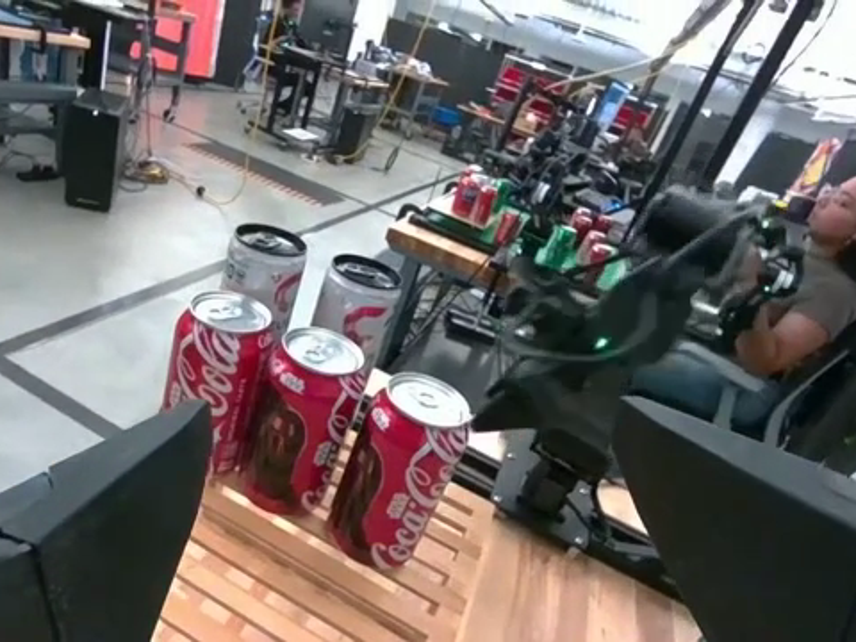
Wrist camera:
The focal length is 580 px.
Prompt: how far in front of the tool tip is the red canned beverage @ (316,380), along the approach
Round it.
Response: 22 cm ahead.

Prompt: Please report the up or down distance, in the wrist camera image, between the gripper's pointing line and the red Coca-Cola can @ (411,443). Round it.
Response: The red Coca-Cola can @ (411,443) is 12 cm down.

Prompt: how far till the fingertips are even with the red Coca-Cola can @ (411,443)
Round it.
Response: Something like 20 cm.

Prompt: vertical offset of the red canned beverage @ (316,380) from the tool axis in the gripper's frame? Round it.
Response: For the arm to point straight at the red canned beverage @ (316,380), its up/down shift in gripper coordinates is 10 cm down.

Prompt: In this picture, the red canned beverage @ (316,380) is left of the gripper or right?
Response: My answer: left.

